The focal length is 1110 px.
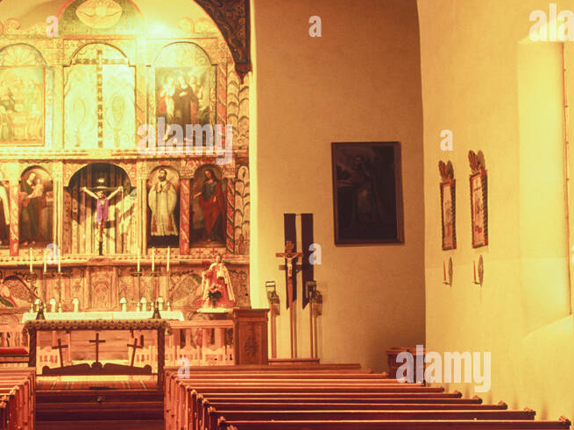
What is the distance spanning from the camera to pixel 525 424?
6536mm

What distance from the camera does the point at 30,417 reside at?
10.4 m

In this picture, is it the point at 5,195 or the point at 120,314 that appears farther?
the point at 5,195

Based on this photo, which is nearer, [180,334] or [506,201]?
[506,201]

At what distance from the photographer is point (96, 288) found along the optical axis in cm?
1722

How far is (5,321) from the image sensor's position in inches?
654

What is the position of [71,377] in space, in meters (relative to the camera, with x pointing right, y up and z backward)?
(-3.01, -2.29, -15.35)

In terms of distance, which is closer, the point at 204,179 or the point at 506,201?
the point at 506,201

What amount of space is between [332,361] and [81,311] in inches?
186

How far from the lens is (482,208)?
10543 mm

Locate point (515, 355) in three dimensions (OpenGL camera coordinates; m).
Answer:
(1.96, -1.21, -9.79)

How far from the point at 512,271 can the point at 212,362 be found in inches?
234

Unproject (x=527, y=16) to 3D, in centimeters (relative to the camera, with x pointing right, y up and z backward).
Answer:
(199, 165, -933)

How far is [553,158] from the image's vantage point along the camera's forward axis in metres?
9.81

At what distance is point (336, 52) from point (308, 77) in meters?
0.49

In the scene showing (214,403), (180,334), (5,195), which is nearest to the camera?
(214,403)

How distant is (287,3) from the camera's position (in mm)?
14391

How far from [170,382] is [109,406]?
83.4 inches

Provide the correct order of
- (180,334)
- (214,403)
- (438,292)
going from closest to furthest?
(214,403)
(438,292)
(180,334)

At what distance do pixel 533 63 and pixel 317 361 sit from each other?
4570mm

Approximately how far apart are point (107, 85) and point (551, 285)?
10.0 m

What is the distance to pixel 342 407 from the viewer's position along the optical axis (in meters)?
7.42

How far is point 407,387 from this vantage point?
8.95m
